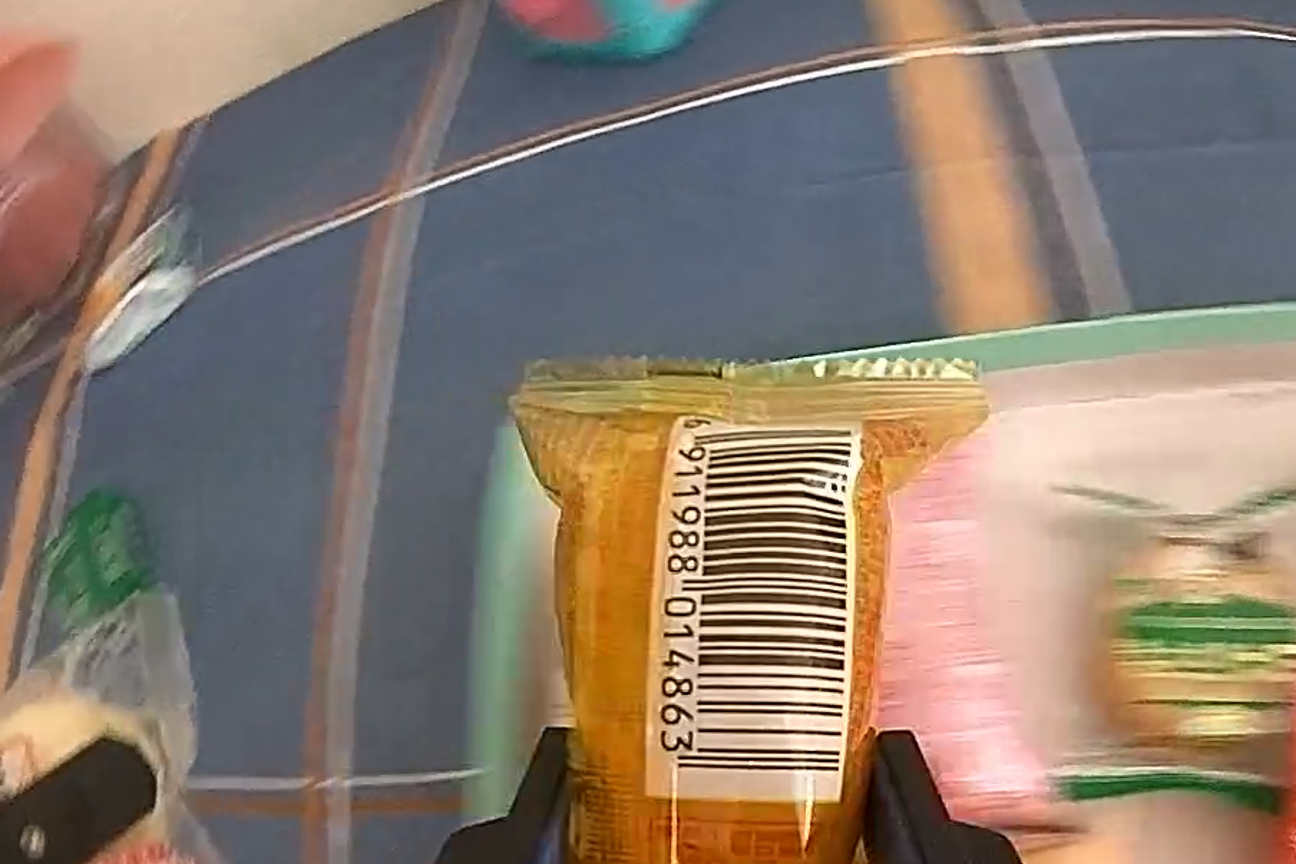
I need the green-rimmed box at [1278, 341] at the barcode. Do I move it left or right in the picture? left
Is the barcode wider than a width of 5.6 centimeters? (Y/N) N
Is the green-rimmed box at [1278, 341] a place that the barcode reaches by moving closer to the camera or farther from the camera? farther
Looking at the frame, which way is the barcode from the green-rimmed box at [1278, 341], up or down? down
